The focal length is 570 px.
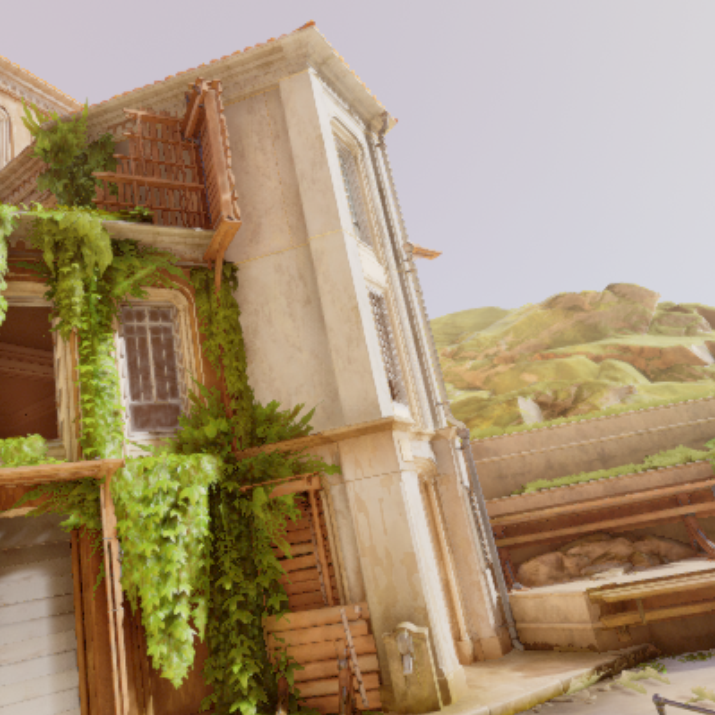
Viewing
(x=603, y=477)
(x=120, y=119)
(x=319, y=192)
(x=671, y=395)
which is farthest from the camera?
(x=671, y=395)

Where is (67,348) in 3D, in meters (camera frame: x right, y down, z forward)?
(-5.19, -0.16, 9.80)

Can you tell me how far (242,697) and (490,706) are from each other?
382 cm

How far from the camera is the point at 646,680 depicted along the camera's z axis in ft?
29.9

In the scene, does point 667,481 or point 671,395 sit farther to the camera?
point 671,395

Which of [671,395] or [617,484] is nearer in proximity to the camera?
[617,484]

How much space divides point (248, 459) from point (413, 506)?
3.04m

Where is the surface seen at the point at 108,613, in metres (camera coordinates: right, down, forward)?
(-3.89, 3.98, 8.43)

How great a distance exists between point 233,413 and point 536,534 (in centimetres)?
748

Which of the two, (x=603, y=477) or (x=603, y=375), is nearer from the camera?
(x=603, y=477)

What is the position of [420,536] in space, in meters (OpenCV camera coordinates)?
(1.01, 3.02, 9.62)

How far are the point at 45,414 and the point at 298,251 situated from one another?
10.7m

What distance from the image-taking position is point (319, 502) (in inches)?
398

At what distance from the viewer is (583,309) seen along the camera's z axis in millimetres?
28456

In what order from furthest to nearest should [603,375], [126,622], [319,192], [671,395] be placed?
[603,375] → [671,395] → [319,192] → [126,622]

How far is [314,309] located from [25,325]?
6.63 meters

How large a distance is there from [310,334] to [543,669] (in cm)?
713

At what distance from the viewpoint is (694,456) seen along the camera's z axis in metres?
13.9

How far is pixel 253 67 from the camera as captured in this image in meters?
12.5

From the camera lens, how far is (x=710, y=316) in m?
28.2

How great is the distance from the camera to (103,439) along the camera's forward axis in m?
9.27

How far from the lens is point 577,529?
13.1 meters

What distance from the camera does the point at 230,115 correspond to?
12717mm
